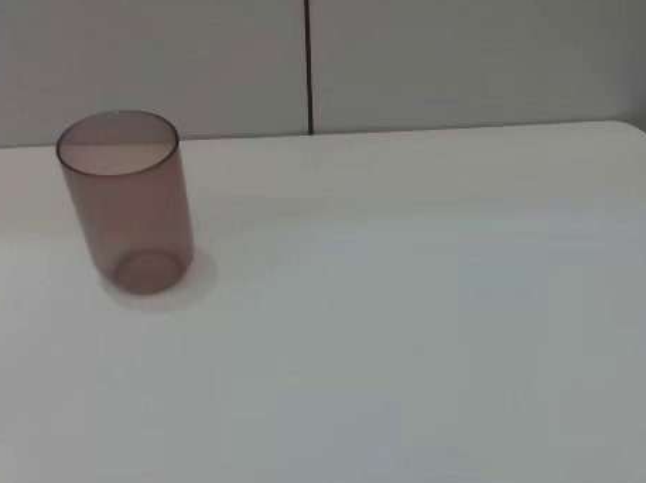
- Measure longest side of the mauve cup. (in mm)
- Probably 115 millimeters.
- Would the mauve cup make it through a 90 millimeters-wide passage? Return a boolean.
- True
